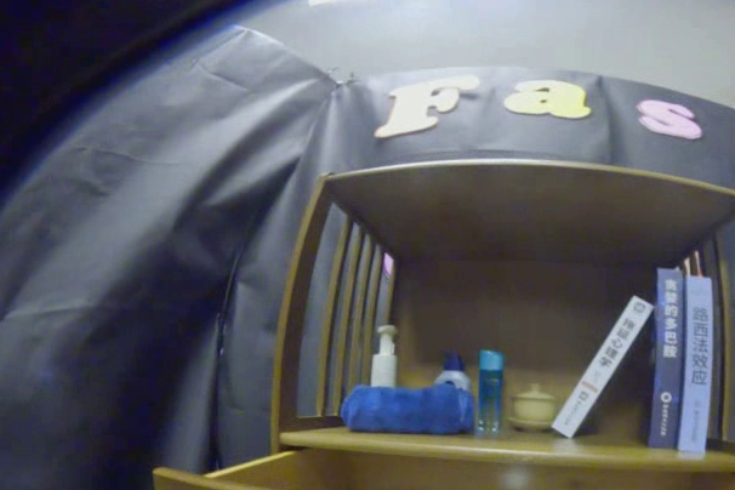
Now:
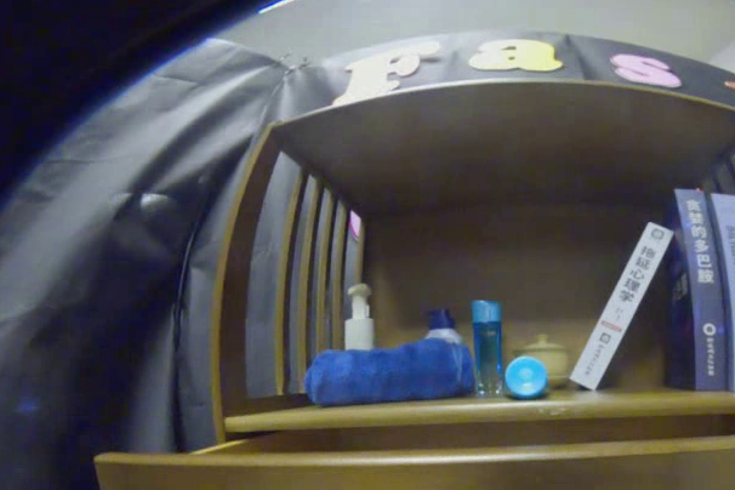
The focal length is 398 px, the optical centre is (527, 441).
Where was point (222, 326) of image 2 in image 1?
[282, 361]
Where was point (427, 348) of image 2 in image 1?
[440, 393]
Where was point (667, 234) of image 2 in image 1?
[648, 308]
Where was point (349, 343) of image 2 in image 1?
[376, 376]
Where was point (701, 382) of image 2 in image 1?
[654, 441]
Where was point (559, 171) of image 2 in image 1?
[568, 238]
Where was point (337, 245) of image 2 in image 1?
[372, 286]
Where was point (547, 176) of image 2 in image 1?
[557, 242]
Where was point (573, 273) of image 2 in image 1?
[569, 329]
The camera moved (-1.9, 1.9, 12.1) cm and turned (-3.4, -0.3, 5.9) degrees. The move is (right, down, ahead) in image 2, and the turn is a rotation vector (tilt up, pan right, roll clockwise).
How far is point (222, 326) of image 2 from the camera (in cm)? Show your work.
Match in image 1: (282, 361)
Lens distortion: too large to triangulate
Depth ~ 26.6 cm
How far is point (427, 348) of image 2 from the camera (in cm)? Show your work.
Match in image 1: (440, 393)
Lens distortion: too large to triangulate
Depth ~ 40.0 cm
